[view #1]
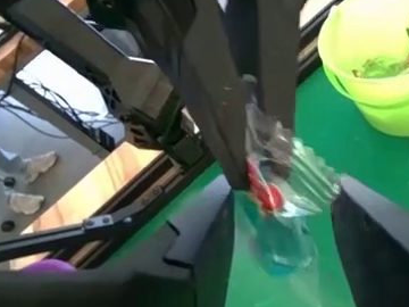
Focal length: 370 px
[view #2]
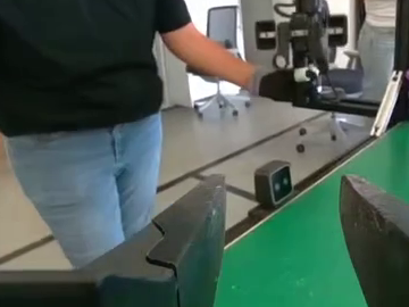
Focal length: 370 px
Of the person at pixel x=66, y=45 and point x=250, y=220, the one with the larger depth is the person at pixel x=66, y=45.
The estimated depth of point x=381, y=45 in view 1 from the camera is four hundred fourteen millimetres.
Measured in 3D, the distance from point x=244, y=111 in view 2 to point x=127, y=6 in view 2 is three thousand seven hundred fifteen millimetres.
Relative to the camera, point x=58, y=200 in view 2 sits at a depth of seven hundred sixty-six millimetres.
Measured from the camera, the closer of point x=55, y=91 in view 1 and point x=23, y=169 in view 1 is point x=55, y=91 in view 1.
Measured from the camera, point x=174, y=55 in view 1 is one hundred two millimetres away.
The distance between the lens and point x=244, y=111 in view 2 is four thousand three hundred eleven millimetres.
